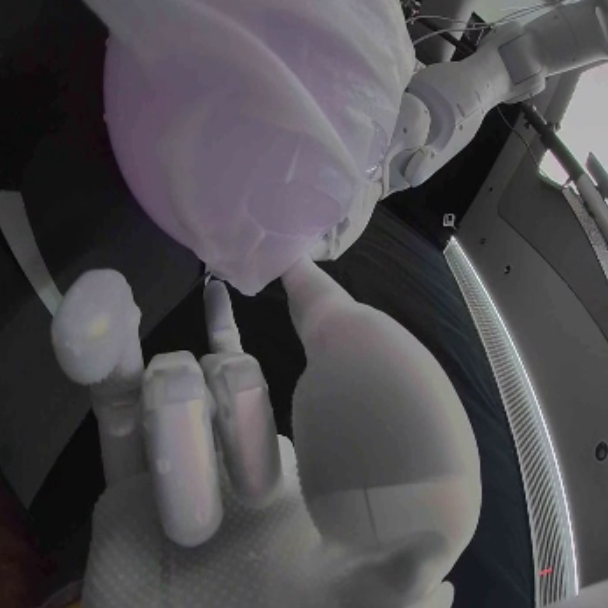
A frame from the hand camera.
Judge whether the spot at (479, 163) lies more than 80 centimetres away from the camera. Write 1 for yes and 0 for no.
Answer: 1
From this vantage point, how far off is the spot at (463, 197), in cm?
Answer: Roughly 214.1 centimetres
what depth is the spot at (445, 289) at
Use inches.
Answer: Roughly 67.9 inches
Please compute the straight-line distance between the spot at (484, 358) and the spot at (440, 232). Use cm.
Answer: Roughly 138.9 centimetres
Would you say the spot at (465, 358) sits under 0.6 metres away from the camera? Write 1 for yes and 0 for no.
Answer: 0
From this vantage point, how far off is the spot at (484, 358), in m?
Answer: Roughly 1.370 metres
